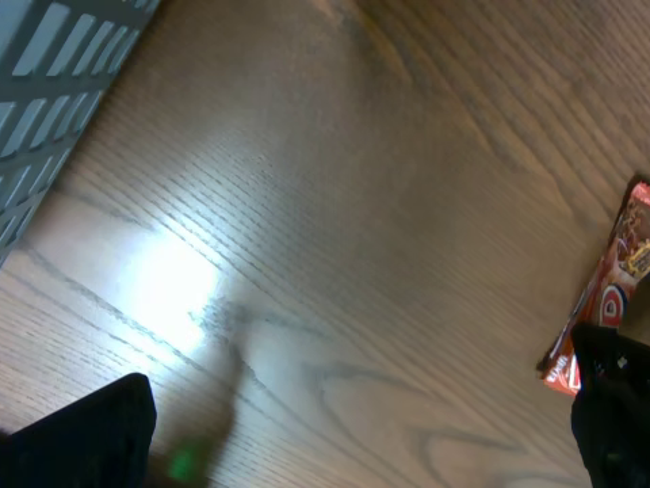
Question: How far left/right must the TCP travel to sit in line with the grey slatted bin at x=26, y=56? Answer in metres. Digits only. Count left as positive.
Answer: 0.115

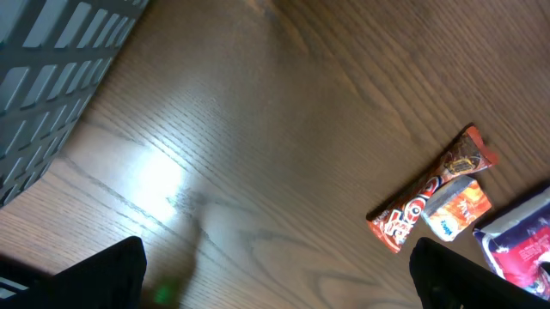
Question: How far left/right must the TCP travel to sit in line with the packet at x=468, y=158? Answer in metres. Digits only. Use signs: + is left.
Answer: -0.223

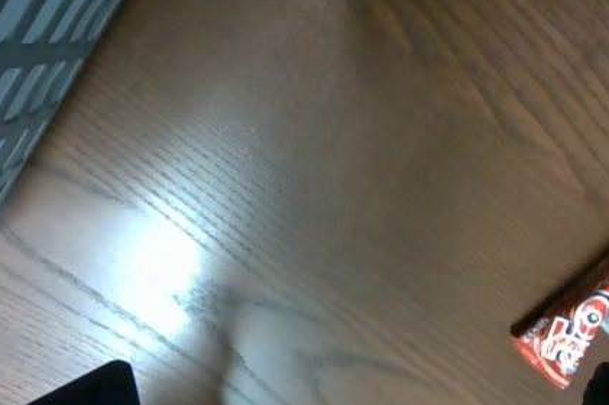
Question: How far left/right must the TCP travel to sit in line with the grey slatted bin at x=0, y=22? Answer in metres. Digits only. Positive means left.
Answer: 0.115

